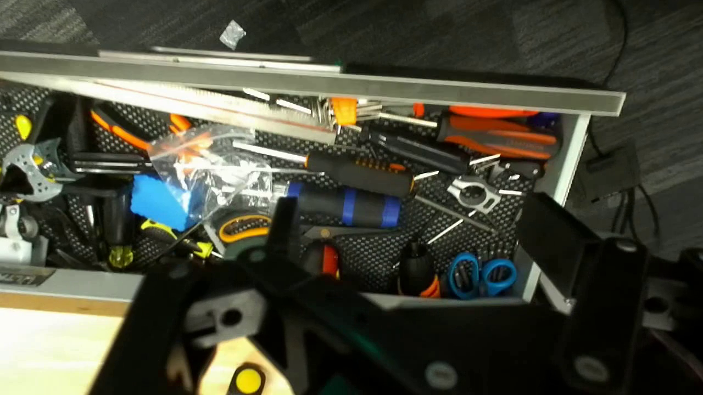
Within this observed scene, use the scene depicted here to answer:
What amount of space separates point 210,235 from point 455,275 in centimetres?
26.9

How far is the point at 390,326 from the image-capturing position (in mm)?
81

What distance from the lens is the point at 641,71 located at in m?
1.096

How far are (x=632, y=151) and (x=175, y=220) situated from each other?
1297 mm

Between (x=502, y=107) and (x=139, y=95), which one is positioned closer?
(x=502, y=107)

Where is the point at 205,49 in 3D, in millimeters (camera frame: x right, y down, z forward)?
(-427, -411, 1145)

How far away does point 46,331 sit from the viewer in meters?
0.365

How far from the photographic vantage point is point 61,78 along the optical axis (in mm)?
339

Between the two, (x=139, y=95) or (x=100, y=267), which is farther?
(x=100, y=267)

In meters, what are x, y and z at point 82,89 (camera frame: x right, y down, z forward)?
(-0.243, -0.092, 0.358)

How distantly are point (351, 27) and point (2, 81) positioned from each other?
0.848 meters

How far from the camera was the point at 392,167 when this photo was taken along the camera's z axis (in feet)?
1.250

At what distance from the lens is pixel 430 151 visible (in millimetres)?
364

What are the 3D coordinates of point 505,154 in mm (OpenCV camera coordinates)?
(136, -35, 365)

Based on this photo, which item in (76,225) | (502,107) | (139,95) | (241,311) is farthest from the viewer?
(76,225)

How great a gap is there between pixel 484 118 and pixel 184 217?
0.301 m

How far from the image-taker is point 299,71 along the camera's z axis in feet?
1.059

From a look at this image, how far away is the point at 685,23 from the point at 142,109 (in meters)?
1.292

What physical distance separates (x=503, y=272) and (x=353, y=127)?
223mm

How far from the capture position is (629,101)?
1135 mm

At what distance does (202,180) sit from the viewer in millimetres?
391

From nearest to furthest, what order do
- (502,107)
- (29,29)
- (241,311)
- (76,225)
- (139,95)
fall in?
(241,311), (502,107), (139,95), (76,225), (29,29)

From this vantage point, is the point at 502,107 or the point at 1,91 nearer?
the point at 502,107
